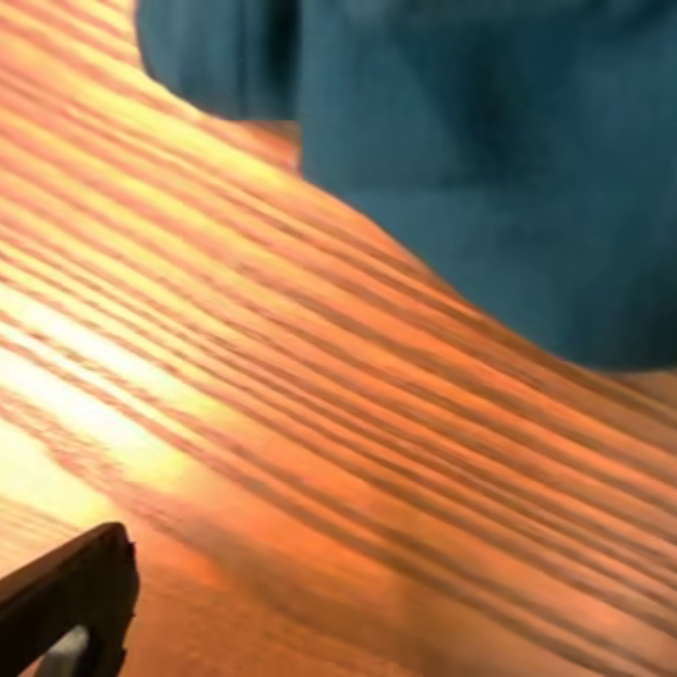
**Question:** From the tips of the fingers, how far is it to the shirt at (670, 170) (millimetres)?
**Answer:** The gap is 114 mm.

